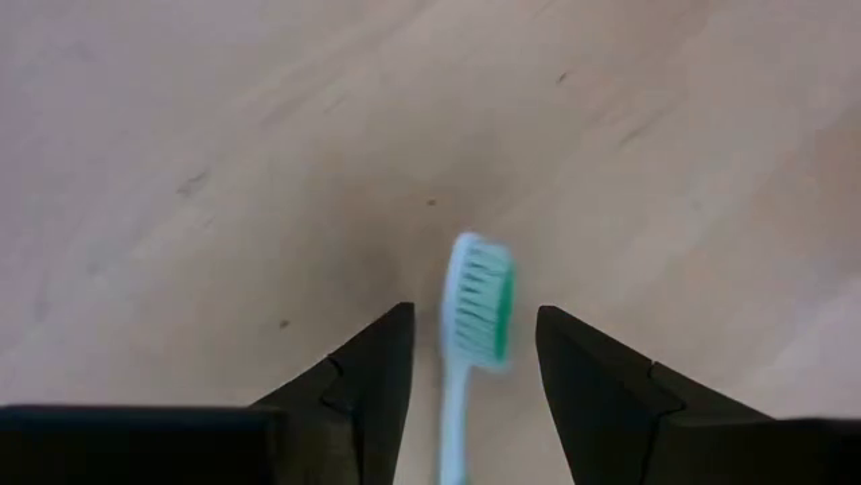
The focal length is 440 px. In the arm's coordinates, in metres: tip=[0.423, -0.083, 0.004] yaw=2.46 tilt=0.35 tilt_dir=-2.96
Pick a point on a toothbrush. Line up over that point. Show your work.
Toothbrush: pixel (479, 278)
Spot straight below the gripper: (471, 320)
Offset right in the image ≈ 0.002 m
Offset up in the image ≈ 0.012 m
Image right, in the arm's axes = (cos(yaw), sin(yaw)) = (cos(2.46), sin(2.46)) = (-0.777, 0.630)
Image up, in the arm's axes = (-sin(yaw), cos(yaw)) = (-0.630, -0.777)
Move = offset right × image right + offset up × image up = 0.002 × (-0.777, 0.630) + 0.012 × (-0.630, -0.777) = (-0.009, -0.008) m
Target = tip + move = (0.423, -0.083) + (-0.009, -0.008) = (0.414, -0.091) m
Length of the move = √((-0.009)² + (-0.008)²) = 0.012 m
Lined up already (within 0.02 m)? 0.012 < 0.02, so yes
